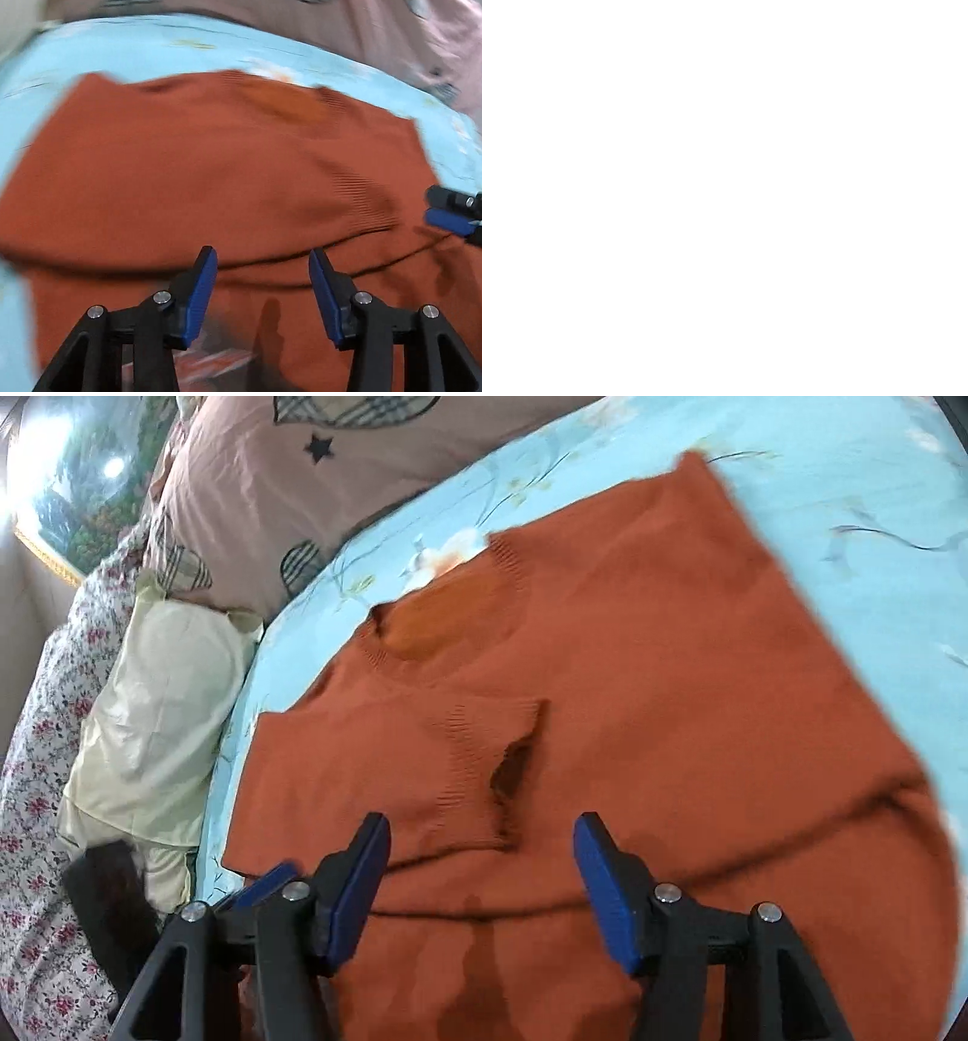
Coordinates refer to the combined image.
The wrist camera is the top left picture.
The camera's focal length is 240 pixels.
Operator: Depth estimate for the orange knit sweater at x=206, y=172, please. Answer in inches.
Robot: Around 6.2 inches.
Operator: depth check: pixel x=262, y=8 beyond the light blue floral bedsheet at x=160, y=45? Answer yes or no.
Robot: Yes.
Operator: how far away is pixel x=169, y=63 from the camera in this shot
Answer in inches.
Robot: Around 10.6 inches.
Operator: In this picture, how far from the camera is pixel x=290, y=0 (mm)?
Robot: Around 321 millimeters.
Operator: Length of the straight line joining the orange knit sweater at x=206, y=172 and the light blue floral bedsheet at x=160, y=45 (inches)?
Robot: Around 10.3 inches.
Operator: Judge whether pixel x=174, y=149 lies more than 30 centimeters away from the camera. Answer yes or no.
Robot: No.
